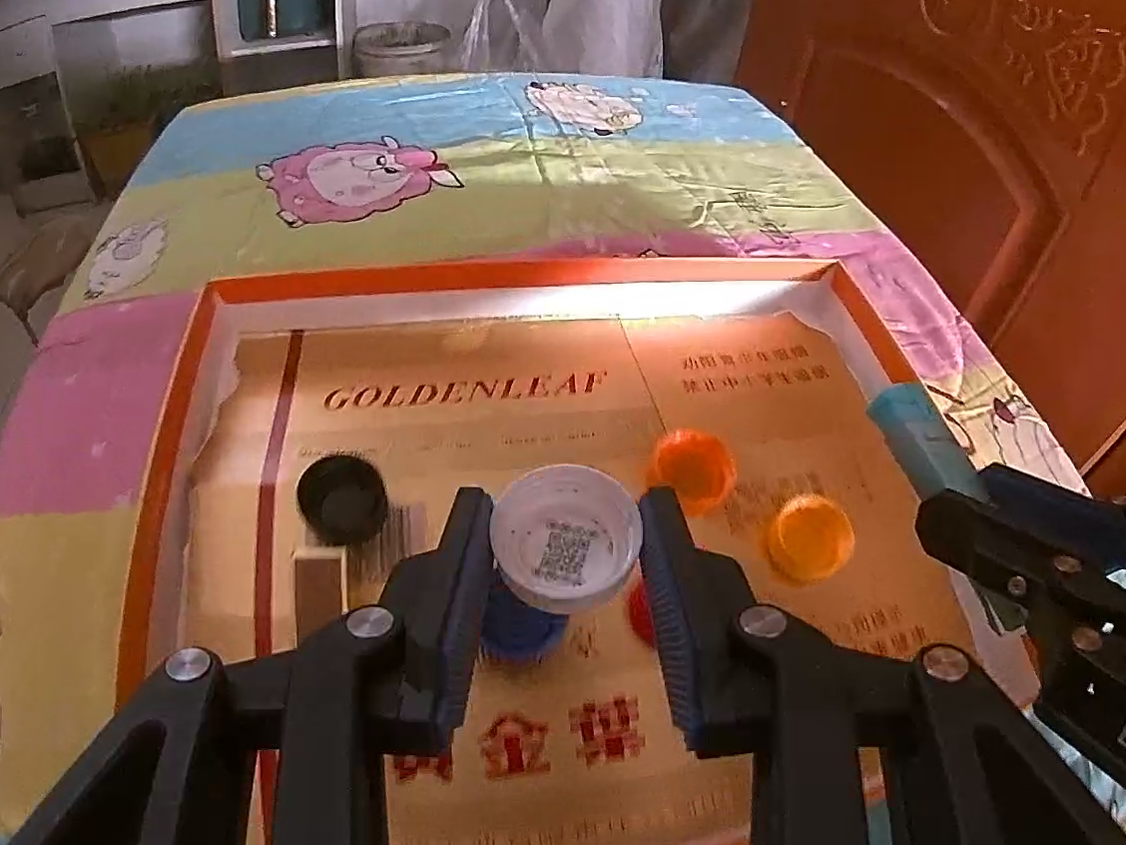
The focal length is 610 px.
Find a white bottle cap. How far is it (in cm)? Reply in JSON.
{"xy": [566, 543], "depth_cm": 11.8}
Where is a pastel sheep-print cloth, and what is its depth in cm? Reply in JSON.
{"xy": [376, 169], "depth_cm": 36.7}
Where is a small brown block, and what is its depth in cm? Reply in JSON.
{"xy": [321, 583], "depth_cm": 15.8}
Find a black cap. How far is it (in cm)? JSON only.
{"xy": [343, 498], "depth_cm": 18.3}
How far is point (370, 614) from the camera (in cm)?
7.9
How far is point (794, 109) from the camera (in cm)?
84.3
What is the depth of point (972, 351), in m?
0.31
